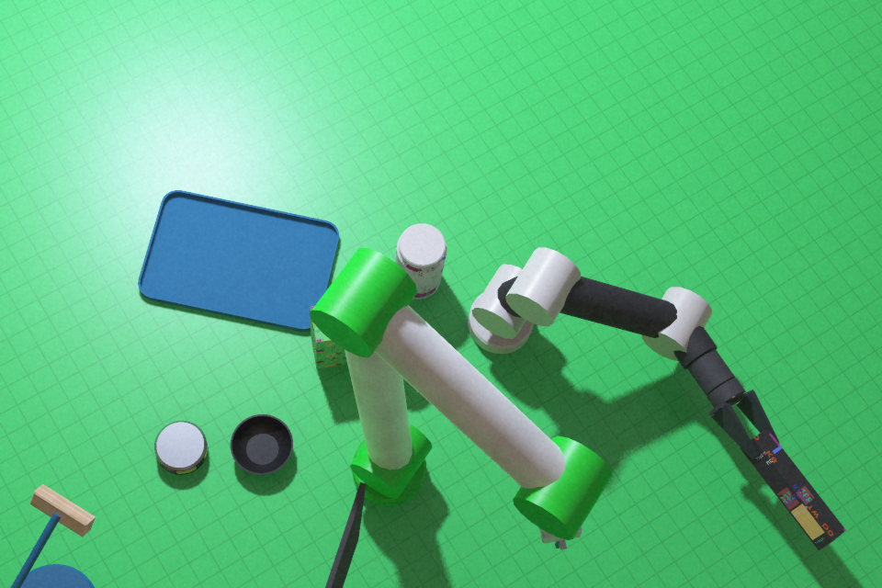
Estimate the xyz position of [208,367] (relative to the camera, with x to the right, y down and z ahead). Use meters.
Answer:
(-0.396, 0.126, 2.377)

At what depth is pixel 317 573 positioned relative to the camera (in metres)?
2.27

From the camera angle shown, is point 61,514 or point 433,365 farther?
point 61,514

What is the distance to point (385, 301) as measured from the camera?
169.1 cm

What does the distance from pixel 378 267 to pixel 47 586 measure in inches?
35.17

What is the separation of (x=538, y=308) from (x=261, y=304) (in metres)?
0.53

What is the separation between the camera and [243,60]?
8.530 ft

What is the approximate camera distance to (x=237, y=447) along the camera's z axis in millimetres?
2314

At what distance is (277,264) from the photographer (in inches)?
96.60

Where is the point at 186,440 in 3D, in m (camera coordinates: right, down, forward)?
(-0.416, 0.240, 2.293)

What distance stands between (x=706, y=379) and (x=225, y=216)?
2.898 ft

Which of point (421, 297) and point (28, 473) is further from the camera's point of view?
point (421, 297)

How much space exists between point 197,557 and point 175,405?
0.26 meters

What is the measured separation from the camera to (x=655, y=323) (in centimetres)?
229.7

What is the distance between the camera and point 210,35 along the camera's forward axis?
261.3cm

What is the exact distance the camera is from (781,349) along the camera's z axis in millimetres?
2477

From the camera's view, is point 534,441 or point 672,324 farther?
point 672,324
